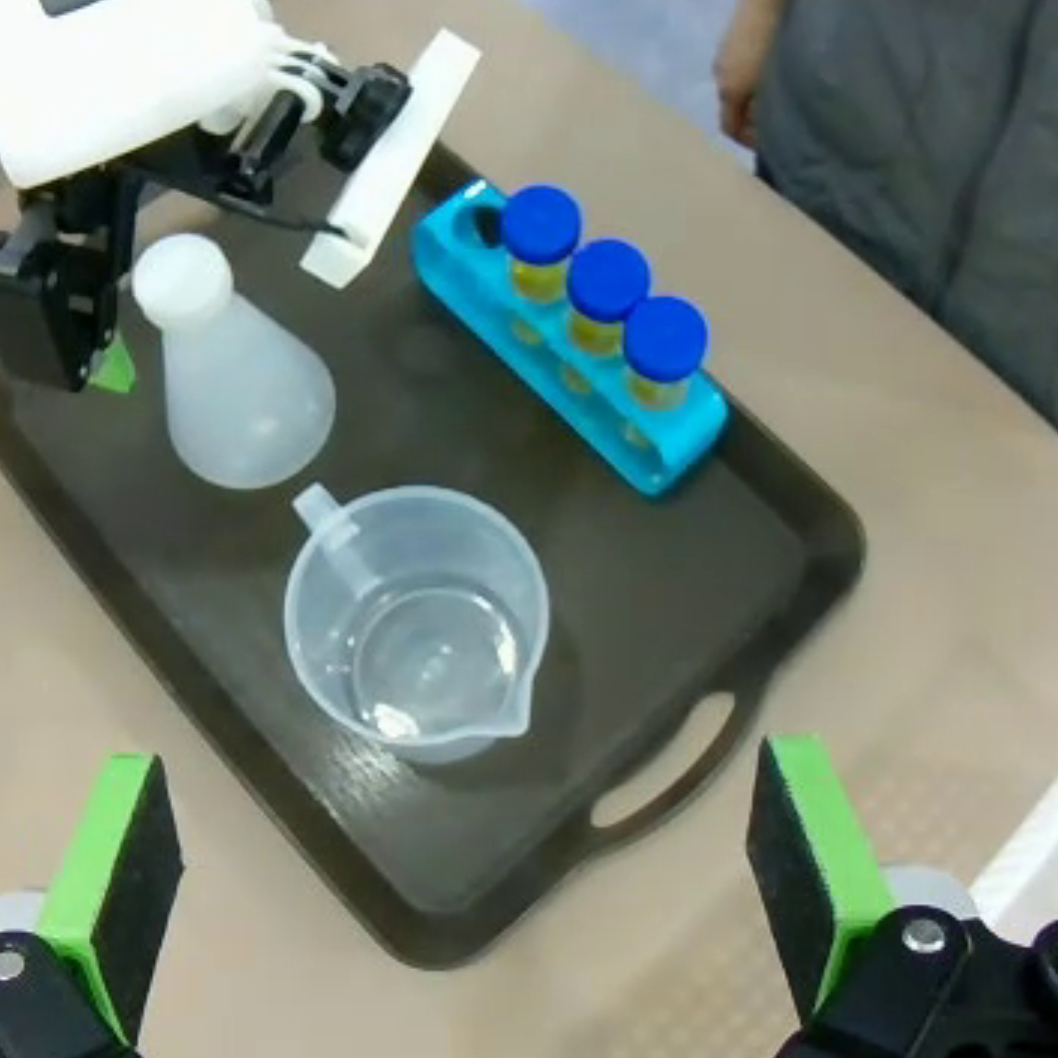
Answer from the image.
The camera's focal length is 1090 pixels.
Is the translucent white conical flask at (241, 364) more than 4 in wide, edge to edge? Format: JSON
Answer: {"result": false}
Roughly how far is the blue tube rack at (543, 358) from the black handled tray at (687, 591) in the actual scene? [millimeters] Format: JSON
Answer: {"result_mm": 130}
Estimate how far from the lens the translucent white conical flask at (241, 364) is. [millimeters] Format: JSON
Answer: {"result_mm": 452}
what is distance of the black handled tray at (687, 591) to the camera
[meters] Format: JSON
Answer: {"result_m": 0.497}
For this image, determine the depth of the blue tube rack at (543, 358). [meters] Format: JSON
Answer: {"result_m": 0.519}
